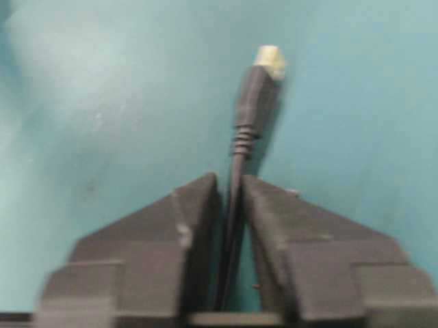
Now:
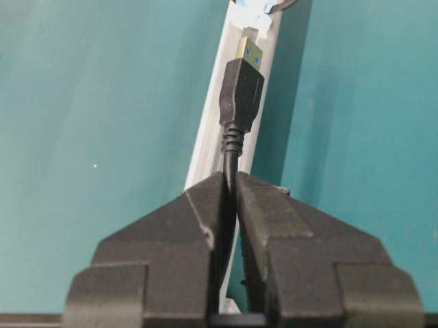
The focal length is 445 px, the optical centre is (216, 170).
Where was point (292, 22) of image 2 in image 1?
out of view
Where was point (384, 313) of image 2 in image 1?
on the gripper
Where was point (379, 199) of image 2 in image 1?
out of view
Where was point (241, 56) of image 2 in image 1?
moved
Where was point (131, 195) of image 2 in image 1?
out of view
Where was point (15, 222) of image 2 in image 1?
out of view
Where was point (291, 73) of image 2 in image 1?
out of view
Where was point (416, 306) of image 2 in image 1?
on the gripper
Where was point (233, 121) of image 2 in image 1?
moved
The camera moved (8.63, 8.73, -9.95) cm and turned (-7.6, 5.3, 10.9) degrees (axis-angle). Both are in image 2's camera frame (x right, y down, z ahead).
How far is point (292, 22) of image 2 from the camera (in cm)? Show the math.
In image 1: out of view, so can't triangulate
Depth by eye ~ 27.7 cm
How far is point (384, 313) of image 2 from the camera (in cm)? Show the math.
In image 1: it moves with the camera, so can't triangulate
Depth by eye ~ 6.3 cm
